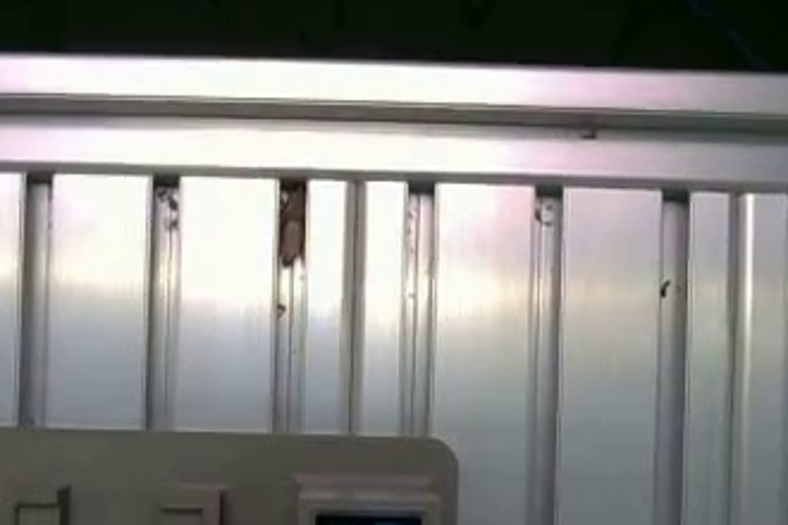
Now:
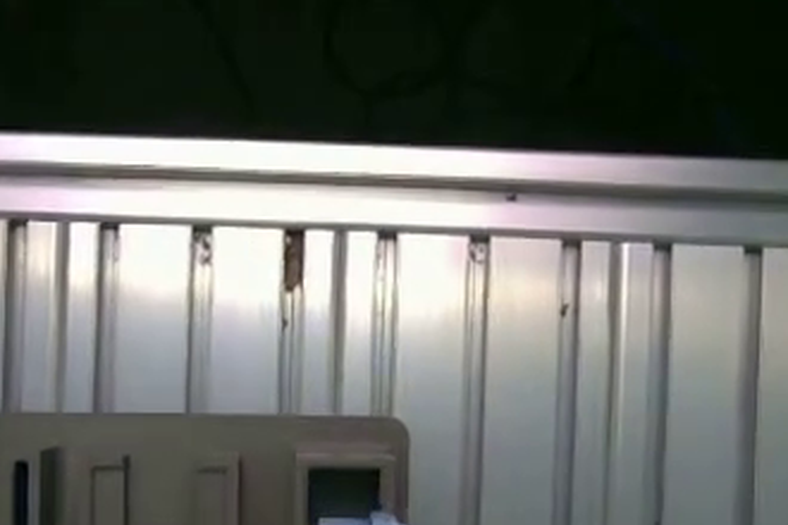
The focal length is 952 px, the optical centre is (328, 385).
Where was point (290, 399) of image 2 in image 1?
[288, 418]
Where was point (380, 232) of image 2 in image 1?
[411, 183]
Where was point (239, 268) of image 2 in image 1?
[218, 235]
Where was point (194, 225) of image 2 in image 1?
[155, 176]
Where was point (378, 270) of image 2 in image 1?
[408, 237]
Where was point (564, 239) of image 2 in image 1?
[666, 191]
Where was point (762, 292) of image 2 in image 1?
out of view
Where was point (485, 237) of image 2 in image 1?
[556, 189]
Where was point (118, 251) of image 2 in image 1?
[51, 215]
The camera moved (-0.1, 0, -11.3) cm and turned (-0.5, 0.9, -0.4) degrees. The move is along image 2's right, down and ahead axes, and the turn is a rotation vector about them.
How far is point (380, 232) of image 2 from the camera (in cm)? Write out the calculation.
Same point in image 1: (411, 183)
Lens distortion: small
With the camera's turn undone = (411, 183) rotated by (0.5, -0.9, 0.4) degrees = (398, 175)
Shift in y = 175 − 232 = -57 px
Pixels from centre = 175 − 385 = -210 px
Depth = (focal length × move down − pixels from centre × move ahead) ÷ shift = (952 × 0 − (-210) × (-11.3)) ÷ (-57) = (0 − 2373) ÷ (-57) = -2373 ÷ (-57) = 41.6 cm
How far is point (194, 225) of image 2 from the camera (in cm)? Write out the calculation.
Same point in image 1: (155, 176)
Lens distortion: small
With the camera's turn undone = (155, 176) rotated by (0.5, -0.9, 0.4) degrees = (141, 165)
Shift in y = 165 − 225 = -60 px
Pixels from centre = 165 − 385 = -220 px
Depth = (focal length × move down − pixels from centre × move ahead) ÷ shift = (952 × 0 − (-220) × (-11.3)) ÷ (-60) = (0 − 2486) ÷ (-60) = -2486 ÷ (-60) = 41.4 cm
